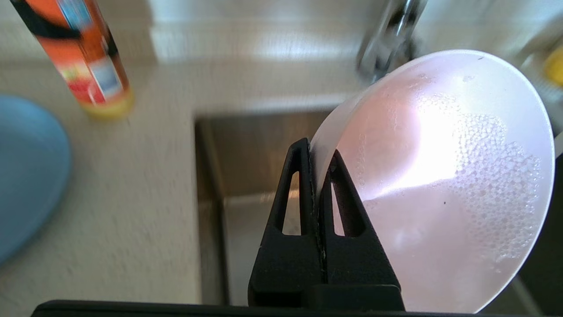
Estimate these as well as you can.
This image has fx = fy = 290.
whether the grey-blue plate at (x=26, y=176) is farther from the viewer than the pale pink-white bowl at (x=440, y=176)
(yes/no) Yes.
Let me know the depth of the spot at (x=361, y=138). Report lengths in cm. Close to 15.6 cm.
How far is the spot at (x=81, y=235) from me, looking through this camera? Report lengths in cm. Close to 22.4 cm.
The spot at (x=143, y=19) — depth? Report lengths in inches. Approximately 12.2 in.
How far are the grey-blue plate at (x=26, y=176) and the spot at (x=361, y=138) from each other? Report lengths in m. It's about 0.278 m.
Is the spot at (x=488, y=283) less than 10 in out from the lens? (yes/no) Yes.
